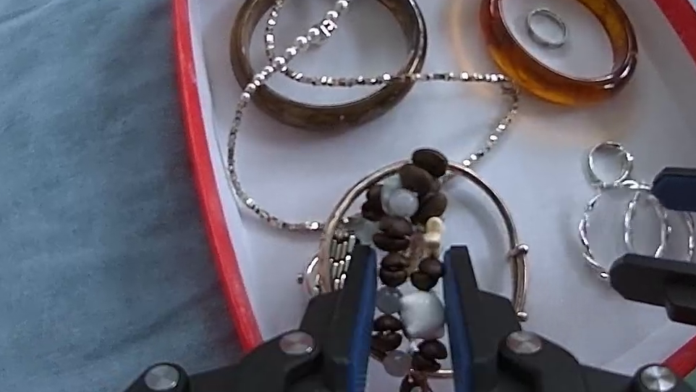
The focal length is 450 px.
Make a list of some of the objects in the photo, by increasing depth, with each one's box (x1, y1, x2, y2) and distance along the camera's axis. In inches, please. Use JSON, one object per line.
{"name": "silver bangle", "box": [305, 160, 529, 321], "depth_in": 4.9}
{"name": "silver ring", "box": [525, 7, 568, 49], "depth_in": 7.5}

